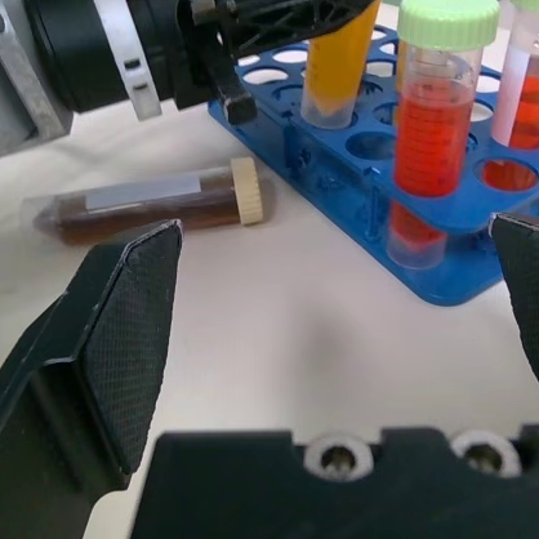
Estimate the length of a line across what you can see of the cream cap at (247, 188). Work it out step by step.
Real span ≈ 3.4 cm
Endpoints: (241, 159), (254, 223)
Apparent span = √((254 − 241)² + (223 − 159)²) = 65 px
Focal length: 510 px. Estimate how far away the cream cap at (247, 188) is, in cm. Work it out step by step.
Distance = focal length × real span / apparent span = 510 × 3.4 / 65 = 26.7 cm
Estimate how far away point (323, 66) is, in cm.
24.5
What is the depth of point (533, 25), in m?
0.209
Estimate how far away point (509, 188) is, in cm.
23.8
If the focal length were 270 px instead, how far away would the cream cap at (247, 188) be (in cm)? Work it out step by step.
Distance = focal length × real span / apparent span = 270 × 3.4 / 65 = 14.1 cm
